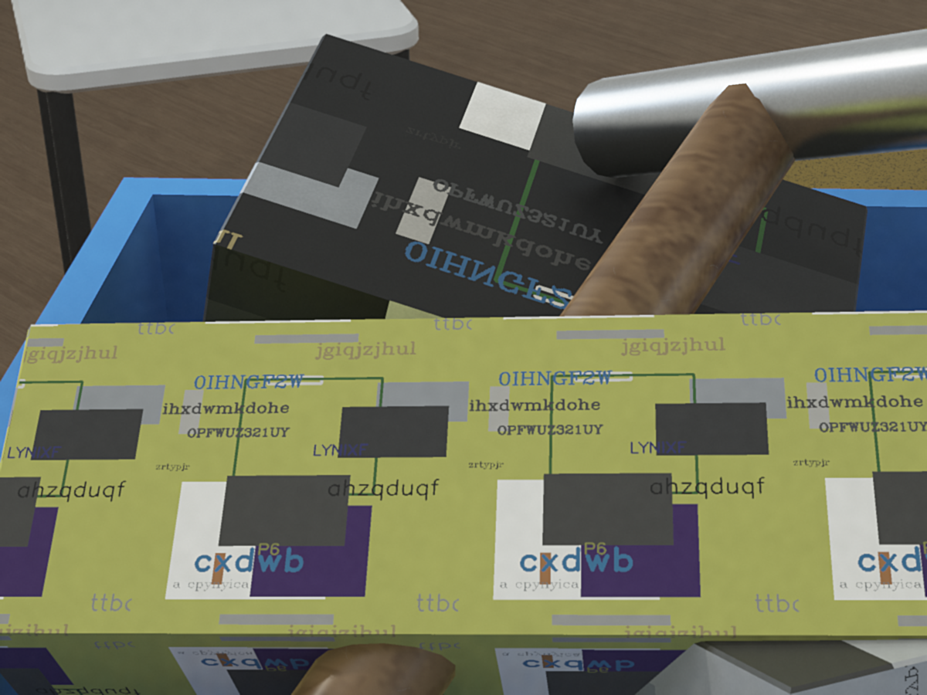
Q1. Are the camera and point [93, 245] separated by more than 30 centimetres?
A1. Yes.

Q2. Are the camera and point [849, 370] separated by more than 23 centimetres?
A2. Yes.

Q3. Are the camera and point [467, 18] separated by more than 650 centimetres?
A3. No.

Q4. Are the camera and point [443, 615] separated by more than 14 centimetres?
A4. Yes.

